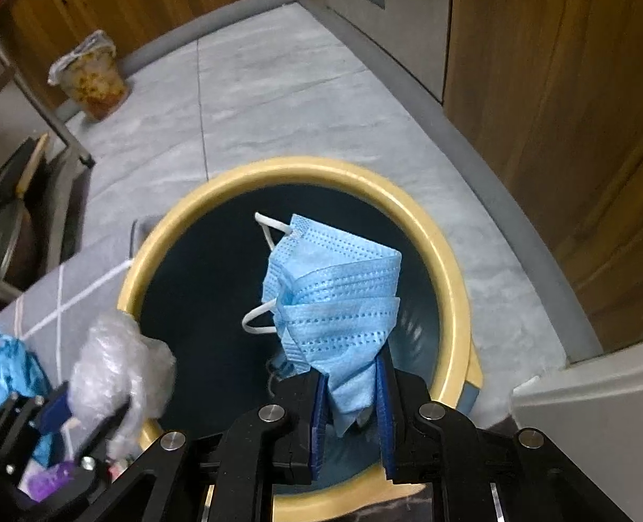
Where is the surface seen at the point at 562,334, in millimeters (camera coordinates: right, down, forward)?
(346, 105, 368)

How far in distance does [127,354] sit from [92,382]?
2.5cm

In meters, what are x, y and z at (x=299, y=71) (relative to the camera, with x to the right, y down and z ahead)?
(-0.070, -0.514, 0.775)

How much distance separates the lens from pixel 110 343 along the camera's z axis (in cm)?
13.5

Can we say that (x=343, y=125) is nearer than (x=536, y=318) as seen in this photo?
No

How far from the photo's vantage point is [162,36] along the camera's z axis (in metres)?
0.993

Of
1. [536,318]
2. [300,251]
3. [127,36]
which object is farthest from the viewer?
[127,36]

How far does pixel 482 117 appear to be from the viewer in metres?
0.373

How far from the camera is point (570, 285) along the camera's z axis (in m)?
0.315

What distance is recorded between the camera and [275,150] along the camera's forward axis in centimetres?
64.2

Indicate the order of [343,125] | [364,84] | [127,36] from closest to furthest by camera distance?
1. [343,125]
2. [364,84]
3. [127,36]

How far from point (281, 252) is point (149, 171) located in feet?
2.400

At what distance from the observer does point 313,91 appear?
71.8 centimetres

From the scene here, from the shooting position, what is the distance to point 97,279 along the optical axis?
0.290 metres

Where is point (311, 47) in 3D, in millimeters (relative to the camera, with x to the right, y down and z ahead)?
(-47, -646, 832)

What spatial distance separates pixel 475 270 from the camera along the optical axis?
456mm

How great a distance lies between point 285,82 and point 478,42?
1.896 feet

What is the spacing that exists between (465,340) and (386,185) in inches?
4.68

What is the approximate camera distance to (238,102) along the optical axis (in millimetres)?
757

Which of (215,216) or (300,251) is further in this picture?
(215,216)

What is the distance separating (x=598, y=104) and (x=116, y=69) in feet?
4.507

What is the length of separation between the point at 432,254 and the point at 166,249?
0.209 meters
